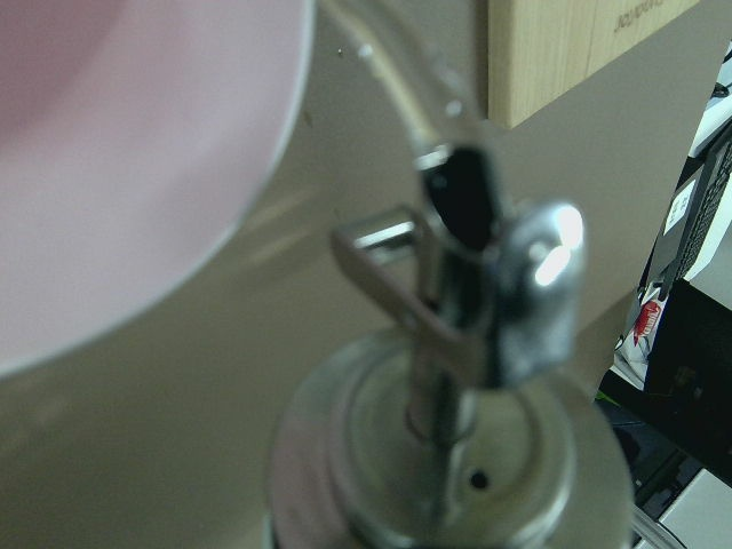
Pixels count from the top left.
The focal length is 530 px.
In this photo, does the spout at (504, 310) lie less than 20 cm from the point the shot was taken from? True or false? true
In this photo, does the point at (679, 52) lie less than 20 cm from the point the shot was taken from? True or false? false
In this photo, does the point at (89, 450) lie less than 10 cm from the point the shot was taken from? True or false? false
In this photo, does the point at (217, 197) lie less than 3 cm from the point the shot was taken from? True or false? false
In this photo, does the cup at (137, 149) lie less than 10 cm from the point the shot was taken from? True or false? true
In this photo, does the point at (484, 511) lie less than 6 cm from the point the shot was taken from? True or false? false
